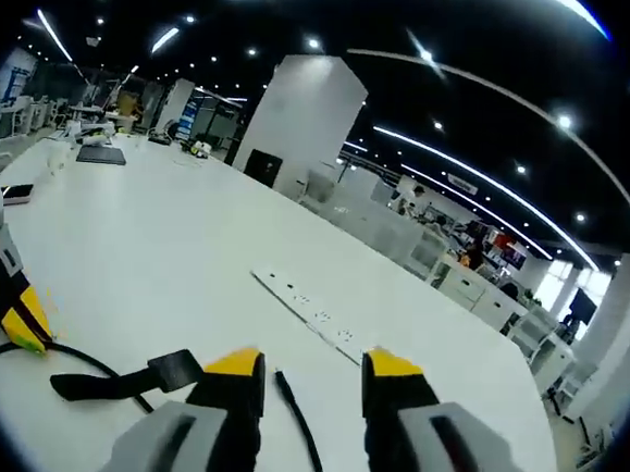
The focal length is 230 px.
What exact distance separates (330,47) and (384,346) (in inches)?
137.62

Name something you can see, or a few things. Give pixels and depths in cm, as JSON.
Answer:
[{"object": "long white power strip", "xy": [310, 313], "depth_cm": 31.8}]

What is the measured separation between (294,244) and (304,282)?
172mm

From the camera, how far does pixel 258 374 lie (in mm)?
79

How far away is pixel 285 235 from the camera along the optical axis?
59.2cm

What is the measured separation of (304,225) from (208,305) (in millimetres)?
538

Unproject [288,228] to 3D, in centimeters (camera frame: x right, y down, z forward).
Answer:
(-7.5, -2.0, 65.7)

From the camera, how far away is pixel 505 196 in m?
4.081

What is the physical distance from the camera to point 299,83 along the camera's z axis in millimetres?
2655

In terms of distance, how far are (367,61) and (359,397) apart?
3.802 m

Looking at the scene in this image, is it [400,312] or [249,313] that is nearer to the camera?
[249,313]

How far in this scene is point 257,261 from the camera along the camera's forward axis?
0.399m

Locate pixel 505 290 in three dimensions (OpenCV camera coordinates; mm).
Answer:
(2754, 766, 2379)

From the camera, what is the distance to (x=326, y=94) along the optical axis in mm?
2648

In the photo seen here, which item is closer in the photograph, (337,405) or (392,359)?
(392,359)

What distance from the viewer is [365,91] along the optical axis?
3.095 metres

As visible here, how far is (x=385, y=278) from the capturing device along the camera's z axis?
61.6cm

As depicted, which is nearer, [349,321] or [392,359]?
[392,359]
